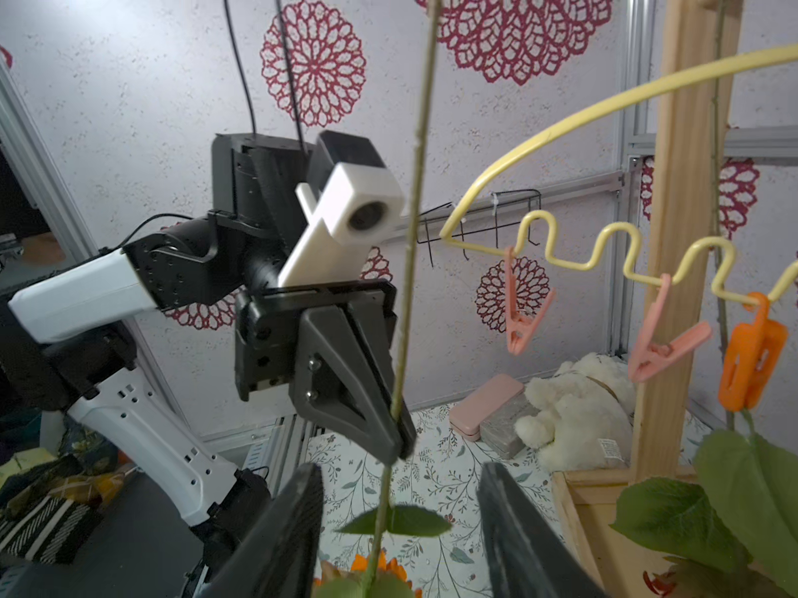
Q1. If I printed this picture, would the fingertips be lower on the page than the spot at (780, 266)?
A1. Yes.

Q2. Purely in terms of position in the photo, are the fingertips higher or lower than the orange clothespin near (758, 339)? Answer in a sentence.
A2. The fingertips are lower in the photo.

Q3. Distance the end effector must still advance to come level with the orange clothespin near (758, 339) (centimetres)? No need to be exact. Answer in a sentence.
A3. Along the gripper's pointing direction, the orange clothespin near (758, 339) lies ahead of the fingertips by 11 centimetres.

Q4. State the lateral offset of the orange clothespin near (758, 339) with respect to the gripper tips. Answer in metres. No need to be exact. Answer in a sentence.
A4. For the fingers to line up with the orange clothespin near (758, 339), the hand should shift 0.21 metres right.

